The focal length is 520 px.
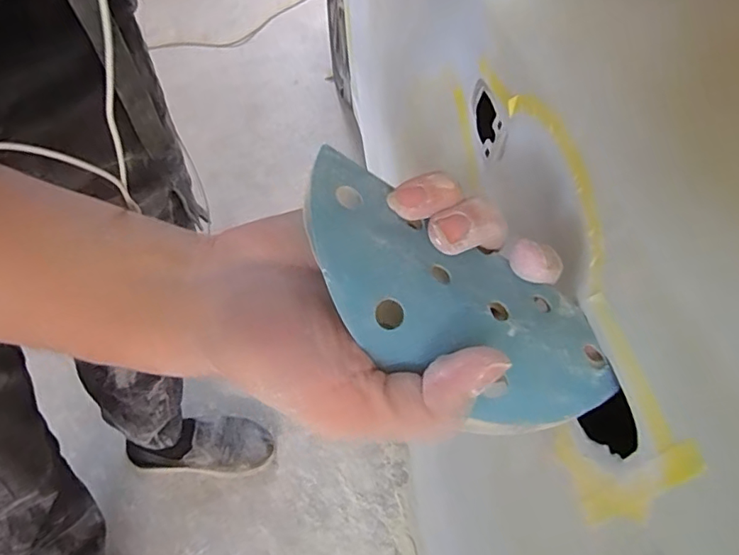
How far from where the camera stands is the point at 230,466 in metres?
0.942

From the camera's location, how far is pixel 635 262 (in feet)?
0.620

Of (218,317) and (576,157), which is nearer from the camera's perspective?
(218,317)

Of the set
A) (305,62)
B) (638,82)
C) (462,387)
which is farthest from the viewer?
(305,62)

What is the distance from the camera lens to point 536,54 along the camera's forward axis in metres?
0.256

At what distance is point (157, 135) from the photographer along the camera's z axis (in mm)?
512

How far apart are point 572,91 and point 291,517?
0.883 meters

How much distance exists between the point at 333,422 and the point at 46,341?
12.5cm

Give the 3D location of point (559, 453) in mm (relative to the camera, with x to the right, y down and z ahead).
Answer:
(82, 76, 225)

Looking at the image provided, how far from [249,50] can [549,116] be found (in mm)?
1662

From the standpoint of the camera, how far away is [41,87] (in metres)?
0.404

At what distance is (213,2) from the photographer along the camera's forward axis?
1971 mm

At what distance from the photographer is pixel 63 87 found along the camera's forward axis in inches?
16.16

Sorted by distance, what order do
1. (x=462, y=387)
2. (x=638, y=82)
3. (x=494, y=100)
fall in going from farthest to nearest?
(x=494, y=100), (x=638, y=82), (x=462, y=387)

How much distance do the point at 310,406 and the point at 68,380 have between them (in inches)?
39.57

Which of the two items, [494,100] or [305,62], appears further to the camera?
[305,62]

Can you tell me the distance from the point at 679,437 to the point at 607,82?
0.470ft

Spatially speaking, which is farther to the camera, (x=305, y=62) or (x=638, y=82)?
(x=305, y=62)

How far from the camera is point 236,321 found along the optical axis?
17.9 centimetres

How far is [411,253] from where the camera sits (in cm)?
19.1

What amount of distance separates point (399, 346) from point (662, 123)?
0.446 ft

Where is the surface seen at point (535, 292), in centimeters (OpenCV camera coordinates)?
(6.6, 0.6, 21.0)

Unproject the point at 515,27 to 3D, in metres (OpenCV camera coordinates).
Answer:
(0.077, -0.132, 0.276)
